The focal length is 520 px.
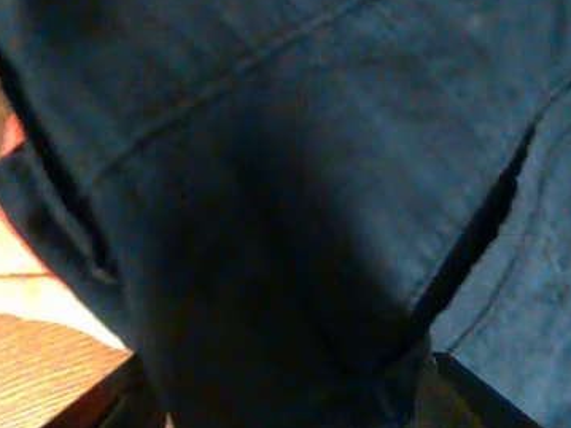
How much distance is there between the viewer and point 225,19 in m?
0.203

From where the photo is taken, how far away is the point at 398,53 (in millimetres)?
199

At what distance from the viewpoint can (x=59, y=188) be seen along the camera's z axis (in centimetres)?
19.8

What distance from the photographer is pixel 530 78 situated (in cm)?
19.8

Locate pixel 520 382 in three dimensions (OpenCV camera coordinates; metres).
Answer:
(0.091, 0.065, 0.201)

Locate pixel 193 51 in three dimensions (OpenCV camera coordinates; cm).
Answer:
(-3.7, -6.4, 20.2)

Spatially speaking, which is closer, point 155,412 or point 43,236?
point 155,412

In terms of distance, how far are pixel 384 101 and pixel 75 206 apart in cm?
12.5

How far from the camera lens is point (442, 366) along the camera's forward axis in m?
0.086

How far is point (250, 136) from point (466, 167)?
85 millimetres

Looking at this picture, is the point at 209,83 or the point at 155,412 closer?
the point at 155,412

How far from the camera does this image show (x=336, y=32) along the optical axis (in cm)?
20.0

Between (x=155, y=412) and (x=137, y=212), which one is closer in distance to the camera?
(x=155, y=412)

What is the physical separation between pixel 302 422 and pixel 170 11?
165 mm

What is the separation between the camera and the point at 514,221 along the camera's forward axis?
0.200m

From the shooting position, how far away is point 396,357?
0.644 ft

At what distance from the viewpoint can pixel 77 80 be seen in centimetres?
20.0

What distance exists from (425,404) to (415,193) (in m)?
0.114

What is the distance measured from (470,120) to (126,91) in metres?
0.135

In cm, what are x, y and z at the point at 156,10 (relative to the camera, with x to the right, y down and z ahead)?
(-5.2, -8.2, 20.3)

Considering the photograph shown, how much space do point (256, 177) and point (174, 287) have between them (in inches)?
2.03
